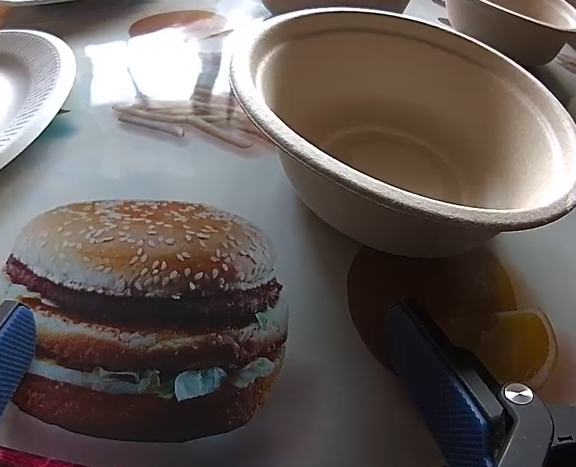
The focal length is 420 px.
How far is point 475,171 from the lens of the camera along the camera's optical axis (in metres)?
0.165

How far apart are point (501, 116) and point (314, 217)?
0.092 meters

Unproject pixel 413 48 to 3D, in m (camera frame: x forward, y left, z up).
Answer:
(0.173, -0.061, 0.082)

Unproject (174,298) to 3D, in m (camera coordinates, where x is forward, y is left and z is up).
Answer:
(0.120, 0.033, -0.020)

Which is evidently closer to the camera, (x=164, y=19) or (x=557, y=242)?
(x=557, y=242)

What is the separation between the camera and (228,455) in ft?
0.312

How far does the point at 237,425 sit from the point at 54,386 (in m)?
0.050

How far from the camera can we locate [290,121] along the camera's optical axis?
15.5cm

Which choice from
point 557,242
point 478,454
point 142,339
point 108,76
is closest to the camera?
point 478,454

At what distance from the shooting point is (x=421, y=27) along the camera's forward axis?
0.170 m

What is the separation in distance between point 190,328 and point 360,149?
104mm

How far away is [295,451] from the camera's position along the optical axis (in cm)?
9.8

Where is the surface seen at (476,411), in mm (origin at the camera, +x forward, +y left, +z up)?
(74, -39, -36)

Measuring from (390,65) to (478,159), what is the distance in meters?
0.057

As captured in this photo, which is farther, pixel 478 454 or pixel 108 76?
pixel 108 76

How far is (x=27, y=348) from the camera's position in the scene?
0.313ft

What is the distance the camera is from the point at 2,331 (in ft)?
0.271

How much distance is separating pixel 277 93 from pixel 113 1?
209 mm

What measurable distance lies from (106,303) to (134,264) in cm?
1.6

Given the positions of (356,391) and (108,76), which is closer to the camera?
(356,391)

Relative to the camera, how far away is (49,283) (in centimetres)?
11.5

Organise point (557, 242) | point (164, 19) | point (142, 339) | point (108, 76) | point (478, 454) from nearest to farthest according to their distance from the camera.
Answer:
point (478, 454) < point (142, 339) < point (557, 242) < point (108, 76) < point (164, 19)

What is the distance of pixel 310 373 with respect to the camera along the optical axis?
11.2 cm
